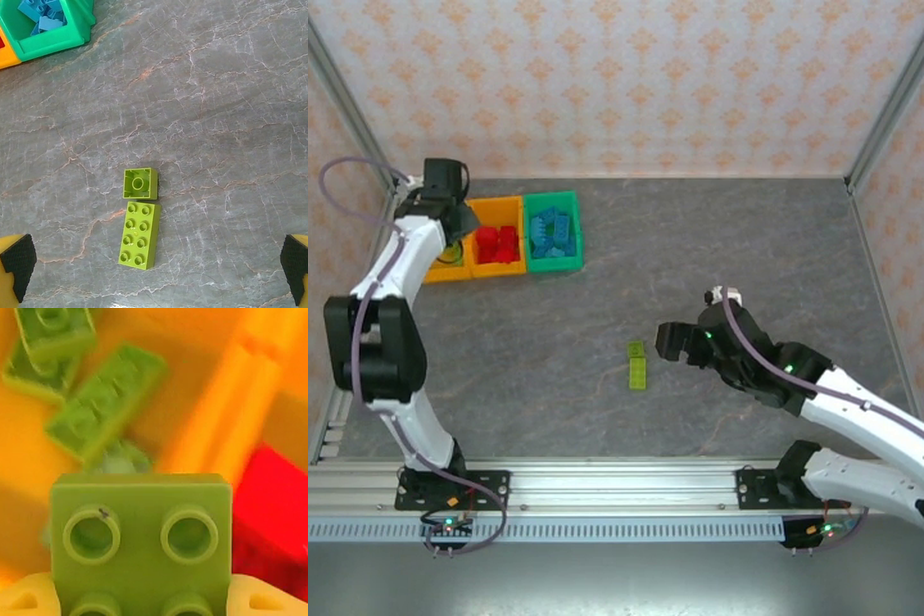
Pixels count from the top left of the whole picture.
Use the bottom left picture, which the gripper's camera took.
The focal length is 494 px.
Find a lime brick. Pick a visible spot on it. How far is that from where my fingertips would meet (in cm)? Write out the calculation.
Where the fingertips would meet: pixel (142, 606), depth ~ 9.4 cm
Lime brick: pixel (143, 561), depth ~ 8.3 cm
Forward = object depth - fingertip depth = 8.3 - 9.4 = -1.1 cm
Right of the fingertips ~ 0.0 cm
Down from the fingertips ~ -1.2 cm
Distance = sqrt(forward**2 + right**2 + down**2) = sqrt((-1.1)**2 + 0.0**2 + (-1.2)**2) = 1.6 cm
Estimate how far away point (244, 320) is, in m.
0.194
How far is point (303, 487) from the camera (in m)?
0.198
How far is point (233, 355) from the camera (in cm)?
18.9
